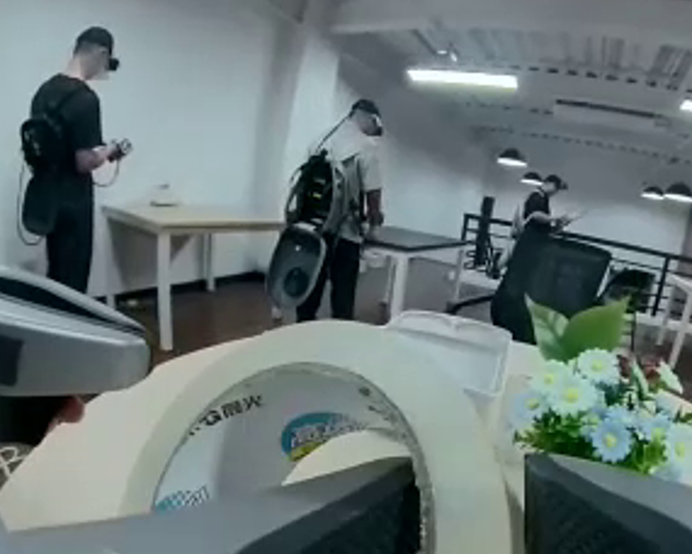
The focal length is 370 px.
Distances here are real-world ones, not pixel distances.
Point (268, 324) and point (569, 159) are 14.9 feet apart.
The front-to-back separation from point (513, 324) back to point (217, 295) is 6.5 feet.
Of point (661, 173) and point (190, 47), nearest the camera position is point (190, 47).
